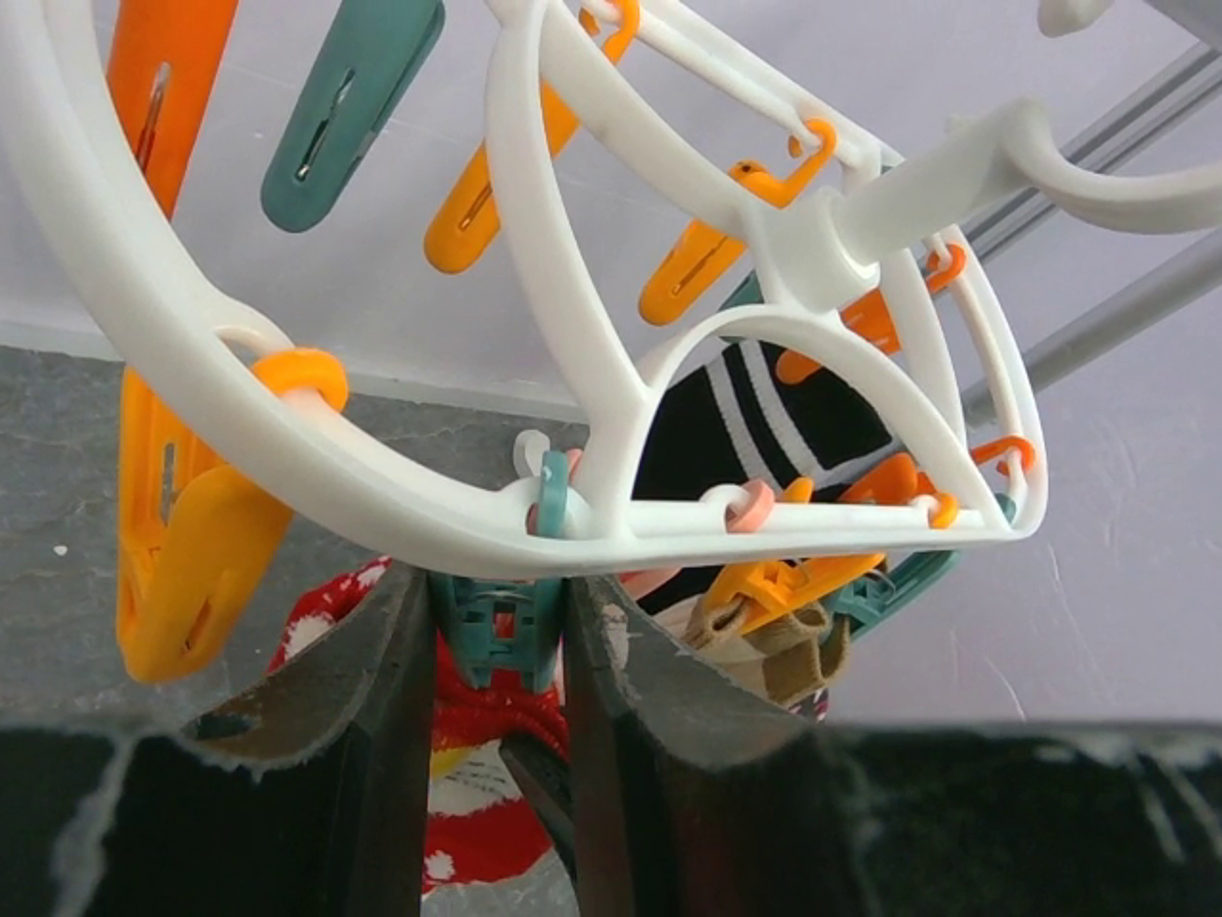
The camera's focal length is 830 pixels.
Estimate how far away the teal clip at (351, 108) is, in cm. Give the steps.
Physical size ≈ 1.7 cm
Opposite edges: (306, 81), (381, 127)
Size in the image = √((381 - 306)² + (127 - 81)²) = 88 px
Depth = focal length · physical size / size in the image = 830 · 1.7 / 88 = 16.0 cm
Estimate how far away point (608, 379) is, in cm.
12.0
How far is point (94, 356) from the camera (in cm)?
58.4
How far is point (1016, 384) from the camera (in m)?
0.259
